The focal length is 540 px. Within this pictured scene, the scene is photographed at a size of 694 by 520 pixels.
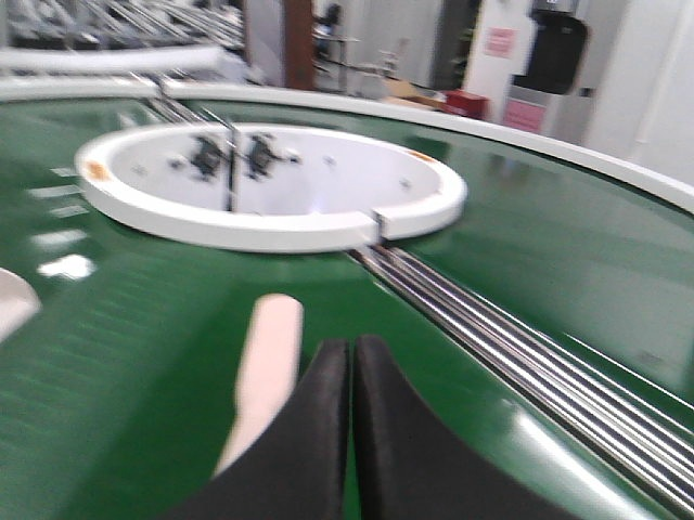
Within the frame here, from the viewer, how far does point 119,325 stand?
49.9cm

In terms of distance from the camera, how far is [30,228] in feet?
2.176

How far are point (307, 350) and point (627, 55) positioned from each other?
132.36 inches

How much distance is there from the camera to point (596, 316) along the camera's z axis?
632mm

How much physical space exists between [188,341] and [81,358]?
3.40 inches

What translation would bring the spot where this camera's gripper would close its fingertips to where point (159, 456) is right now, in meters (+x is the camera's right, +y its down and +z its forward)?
(-0.130, 0.118, 0.249)

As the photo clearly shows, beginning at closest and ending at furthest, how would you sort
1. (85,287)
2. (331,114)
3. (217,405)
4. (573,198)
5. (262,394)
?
(262,394)
(217,405)
(85,287)
(573,198)
(331,114)

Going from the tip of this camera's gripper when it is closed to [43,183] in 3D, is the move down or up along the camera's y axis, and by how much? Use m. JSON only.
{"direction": "up", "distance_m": 0.115}

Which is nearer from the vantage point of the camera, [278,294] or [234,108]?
[278,294]

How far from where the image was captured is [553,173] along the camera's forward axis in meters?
1.236

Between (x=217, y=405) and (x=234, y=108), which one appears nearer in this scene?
(x=217, y=405)

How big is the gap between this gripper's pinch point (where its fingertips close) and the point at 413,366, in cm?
39.1

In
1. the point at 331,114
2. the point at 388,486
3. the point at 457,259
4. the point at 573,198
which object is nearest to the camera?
the point at 388,486

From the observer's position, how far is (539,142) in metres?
1.437

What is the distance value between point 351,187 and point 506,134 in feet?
1.899

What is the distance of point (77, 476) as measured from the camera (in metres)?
0.346

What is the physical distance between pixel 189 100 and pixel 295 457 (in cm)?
159.0

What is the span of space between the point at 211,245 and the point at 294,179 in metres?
0.547

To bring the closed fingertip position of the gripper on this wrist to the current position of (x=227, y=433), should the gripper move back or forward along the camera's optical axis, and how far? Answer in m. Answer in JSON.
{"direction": "forward", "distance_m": 0.274}

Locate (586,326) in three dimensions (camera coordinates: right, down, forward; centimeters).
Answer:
(26.8, 9.7, 60.8)

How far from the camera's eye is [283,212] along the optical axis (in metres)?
1.205

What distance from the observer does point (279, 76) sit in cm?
209.8

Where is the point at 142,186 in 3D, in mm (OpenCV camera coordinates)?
(-368, -96, 957)

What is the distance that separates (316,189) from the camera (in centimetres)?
119.0

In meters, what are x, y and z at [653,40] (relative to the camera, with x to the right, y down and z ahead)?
(1.713, -1.130, 3.043)

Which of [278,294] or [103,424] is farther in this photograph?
[278,294]

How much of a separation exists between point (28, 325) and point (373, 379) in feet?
1.595
